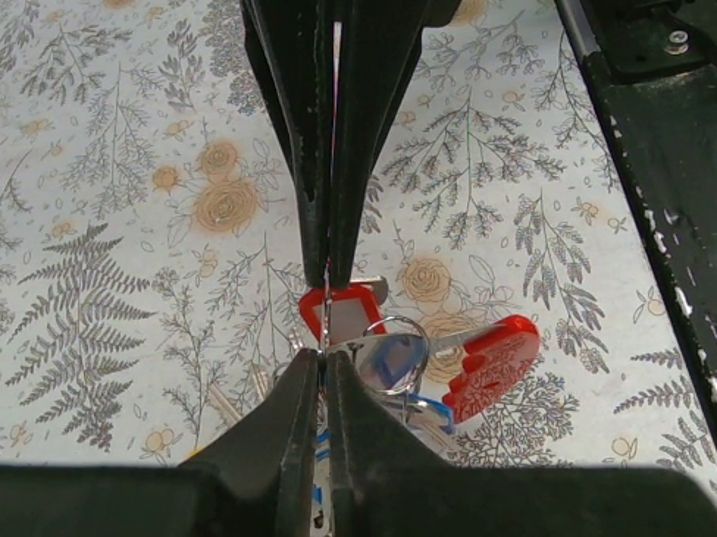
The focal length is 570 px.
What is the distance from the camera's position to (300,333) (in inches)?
12.40

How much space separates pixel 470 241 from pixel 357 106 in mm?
211

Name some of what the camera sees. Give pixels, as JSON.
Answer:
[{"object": "keyring", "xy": [393, 355]}]

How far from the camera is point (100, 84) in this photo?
0.454 metres

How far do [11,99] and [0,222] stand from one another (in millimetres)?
132

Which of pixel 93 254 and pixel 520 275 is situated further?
pixel 93 254

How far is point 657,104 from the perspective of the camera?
13.41 inches

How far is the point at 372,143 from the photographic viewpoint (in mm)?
127

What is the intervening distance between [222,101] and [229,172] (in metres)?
0.068

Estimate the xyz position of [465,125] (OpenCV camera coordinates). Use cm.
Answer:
(6.6, -8.9, 36.3)

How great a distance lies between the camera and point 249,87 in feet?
1.369

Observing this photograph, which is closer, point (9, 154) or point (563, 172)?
point (563, 172)

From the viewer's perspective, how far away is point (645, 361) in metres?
0.274

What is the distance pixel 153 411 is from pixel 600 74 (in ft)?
1.091

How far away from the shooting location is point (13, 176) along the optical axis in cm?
42.1

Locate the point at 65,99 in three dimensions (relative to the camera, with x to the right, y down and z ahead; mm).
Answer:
(-237, -137, 453)

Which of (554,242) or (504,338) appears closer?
(504,338)

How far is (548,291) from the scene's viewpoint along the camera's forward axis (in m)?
0.300
